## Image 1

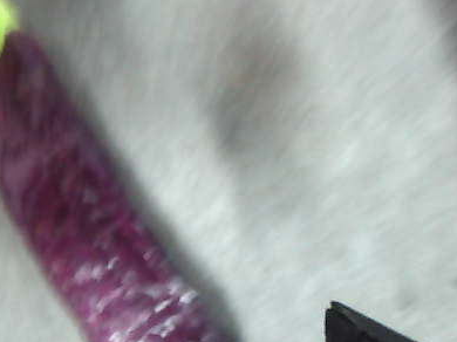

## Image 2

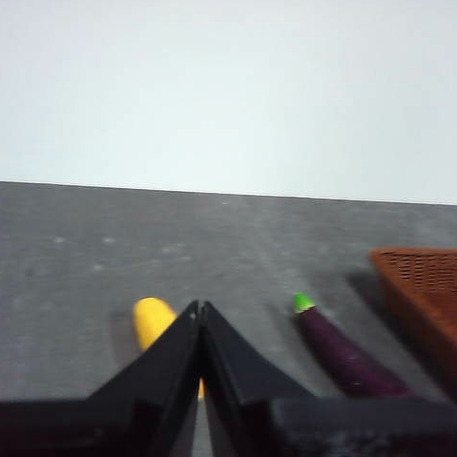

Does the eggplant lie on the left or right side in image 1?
left
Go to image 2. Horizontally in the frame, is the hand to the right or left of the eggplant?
left
